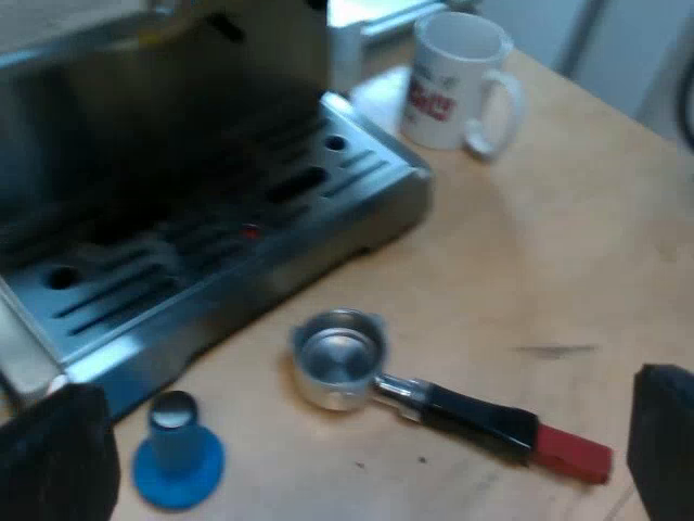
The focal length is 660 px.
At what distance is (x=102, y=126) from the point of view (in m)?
0.419

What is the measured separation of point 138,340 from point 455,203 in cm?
30.7

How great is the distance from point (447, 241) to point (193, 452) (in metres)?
0.278

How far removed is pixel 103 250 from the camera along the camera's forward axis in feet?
1.343

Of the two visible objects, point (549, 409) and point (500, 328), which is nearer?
point (549, 409)

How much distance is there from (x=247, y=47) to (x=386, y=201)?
0.146 meters

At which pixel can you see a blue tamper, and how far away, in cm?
(177,454), 34.1 cm

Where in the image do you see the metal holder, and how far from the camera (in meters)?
(358,364), 0.423 meters

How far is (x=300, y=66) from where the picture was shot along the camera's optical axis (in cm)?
51.9

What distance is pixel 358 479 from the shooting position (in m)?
0.394

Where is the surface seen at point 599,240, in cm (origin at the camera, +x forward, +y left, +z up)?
(56.7, -20.9, 3.1)

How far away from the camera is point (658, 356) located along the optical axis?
49.0 cm

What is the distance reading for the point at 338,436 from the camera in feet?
1.346

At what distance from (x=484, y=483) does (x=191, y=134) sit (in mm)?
312

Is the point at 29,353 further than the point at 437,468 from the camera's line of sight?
No

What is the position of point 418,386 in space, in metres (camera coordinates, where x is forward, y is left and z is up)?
(0.418, -0.040, -0.070)

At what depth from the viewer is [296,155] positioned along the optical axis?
497mm

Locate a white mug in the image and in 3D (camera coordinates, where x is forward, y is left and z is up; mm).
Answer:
(455,81), at (560, -85, 166)

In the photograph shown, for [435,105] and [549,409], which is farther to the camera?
[435,105]

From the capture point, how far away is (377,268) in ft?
1.668
